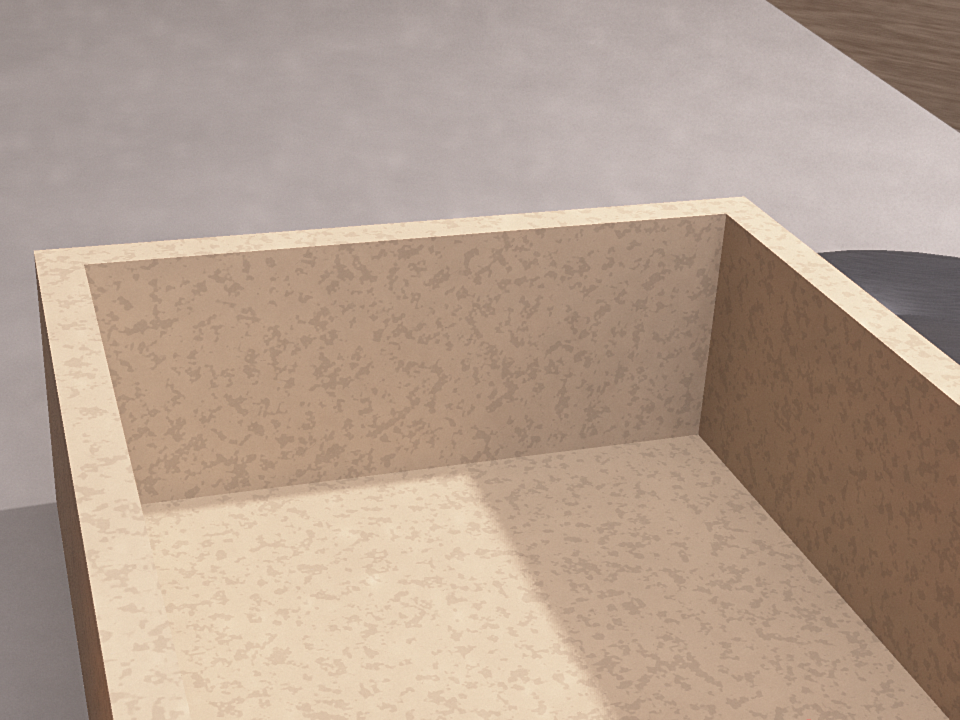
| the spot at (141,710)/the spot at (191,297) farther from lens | the spot at (191,297) |
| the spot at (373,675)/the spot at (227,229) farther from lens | the spot at (227,229) |
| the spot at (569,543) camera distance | 414mm |
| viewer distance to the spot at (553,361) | 442mm |
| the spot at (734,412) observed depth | 446mm |
